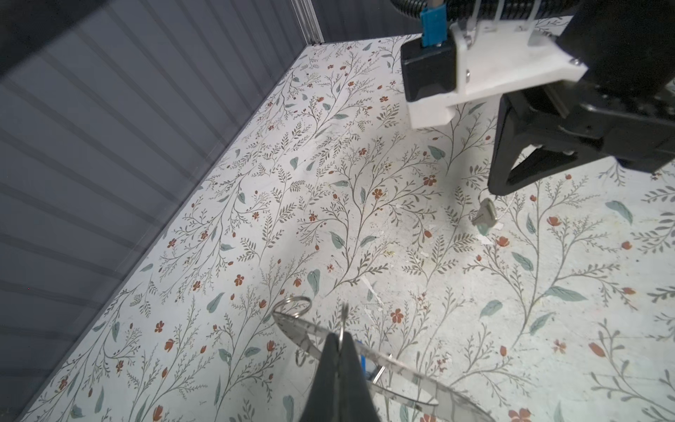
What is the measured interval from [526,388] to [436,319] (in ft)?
0.274

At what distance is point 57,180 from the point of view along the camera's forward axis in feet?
1.215

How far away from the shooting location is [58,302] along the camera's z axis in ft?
1.324

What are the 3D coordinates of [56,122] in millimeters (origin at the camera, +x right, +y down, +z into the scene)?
(-425, -124, 357)

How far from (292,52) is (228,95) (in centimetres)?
25.9

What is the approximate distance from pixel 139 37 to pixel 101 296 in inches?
17.69

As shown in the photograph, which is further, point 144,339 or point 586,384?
point 144,339

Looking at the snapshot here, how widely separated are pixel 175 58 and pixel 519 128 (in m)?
0.583

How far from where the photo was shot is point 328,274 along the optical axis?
0.318m

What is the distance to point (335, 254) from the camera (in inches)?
13.01

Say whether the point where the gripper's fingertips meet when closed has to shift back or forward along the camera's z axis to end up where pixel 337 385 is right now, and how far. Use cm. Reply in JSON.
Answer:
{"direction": "back", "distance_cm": 2.6}

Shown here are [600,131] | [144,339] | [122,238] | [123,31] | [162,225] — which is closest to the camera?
[600,131]

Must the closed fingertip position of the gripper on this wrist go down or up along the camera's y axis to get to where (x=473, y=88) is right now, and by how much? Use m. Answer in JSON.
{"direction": "up", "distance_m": 0.119}

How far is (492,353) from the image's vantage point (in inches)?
8.83

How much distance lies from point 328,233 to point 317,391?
0.937 ft

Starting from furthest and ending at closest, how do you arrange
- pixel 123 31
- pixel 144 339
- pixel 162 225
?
pixel 162 225, pixel 123 31, pixel 144 339

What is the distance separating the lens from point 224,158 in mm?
541

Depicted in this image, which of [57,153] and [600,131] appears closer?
[600,131]

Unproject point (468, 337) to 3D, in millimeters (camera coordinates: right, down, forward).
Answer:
(130, 118, 236)

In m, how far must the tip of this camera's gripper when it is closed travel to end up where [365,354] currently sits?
0.161

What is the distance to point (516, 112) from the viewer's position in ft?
0.515

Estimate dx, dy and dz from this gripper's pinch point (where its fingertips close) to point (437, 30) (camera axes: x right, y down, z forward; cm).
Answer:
(5.8, -14.8, 4.2)

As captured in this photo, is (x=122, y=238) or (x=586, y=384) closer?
(x=586, y=384)

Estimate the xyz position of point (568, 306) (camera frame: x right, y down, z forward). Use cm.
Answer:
(21.8, 8.4, 22.3)

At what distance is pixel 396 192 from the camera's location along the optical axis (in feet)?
1.141

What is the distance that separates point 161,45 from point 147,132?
0.152 metres

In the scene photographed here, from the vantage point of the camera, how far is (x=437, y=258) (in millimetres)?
284
